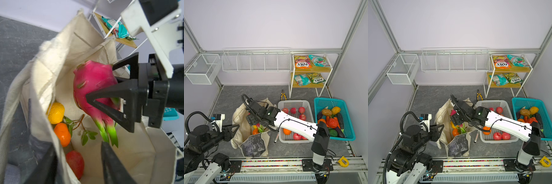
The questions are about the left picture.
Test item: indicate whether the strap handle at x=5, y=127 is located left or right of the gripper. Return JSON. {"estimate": "left"}
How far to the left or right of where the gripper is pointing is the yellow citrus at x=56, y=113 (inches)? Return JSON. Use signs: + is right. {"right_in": -2.4}
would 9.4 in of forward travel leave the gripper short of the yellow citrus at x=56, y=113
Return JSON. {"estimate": false}
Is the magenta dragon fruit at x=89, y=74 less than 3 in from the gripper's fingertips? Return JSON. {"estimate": false}
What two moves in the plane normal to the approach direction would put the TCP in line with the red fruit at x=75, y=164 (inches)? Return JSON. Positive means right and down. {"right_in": -0.2, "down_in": 7.6}
